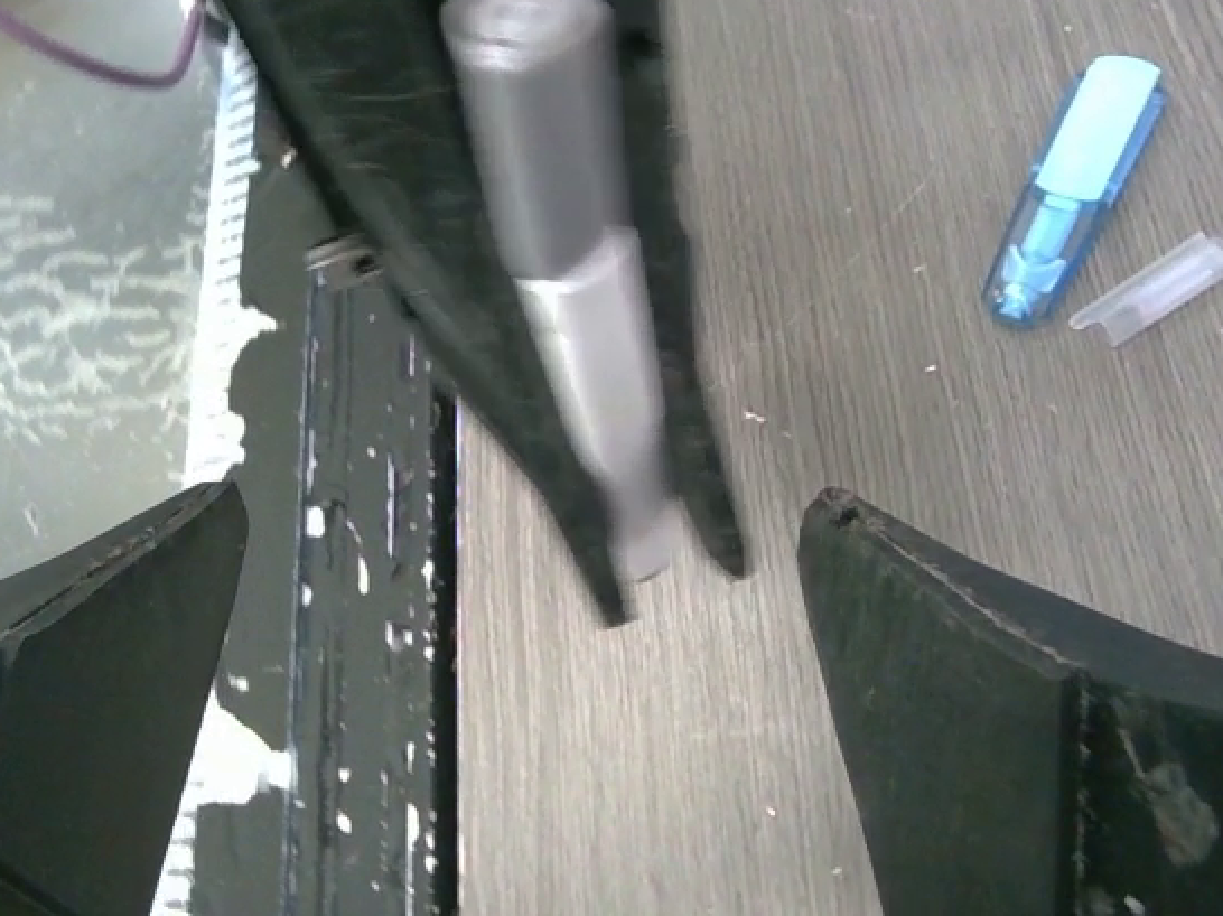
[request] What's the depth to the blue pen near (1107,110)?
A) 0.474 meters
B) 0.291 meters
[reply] B) 0.291 meters
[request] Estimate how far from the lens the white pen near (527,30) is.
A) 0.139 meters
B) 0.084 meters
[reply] B) 0.084 meters
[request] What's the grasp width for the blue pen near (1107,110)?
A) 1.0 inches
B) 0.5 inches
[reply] A) 1.0 inches
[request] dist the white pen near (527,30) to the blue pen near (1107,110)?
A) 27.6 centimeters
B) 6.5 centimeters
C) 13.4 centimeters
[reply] A) 27.6 centimeters
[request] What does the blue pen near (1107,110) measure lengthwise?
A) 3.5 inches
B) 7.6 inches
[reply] A) 3.5 inches
